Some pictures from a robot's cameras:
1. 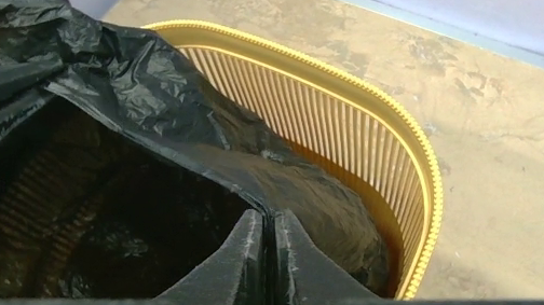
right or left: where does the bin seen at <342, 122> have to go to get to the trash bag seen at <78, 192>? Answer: left
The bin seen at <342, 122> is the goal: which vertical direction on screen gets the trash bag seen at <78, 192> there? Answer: up
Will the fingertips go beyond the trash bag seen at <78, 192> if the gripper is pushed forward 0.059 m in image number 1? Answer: no
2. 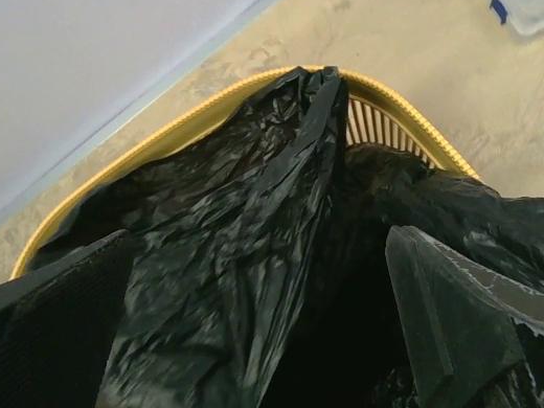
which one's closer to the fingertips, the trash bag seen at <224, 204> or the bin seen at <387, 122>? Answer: trash bag
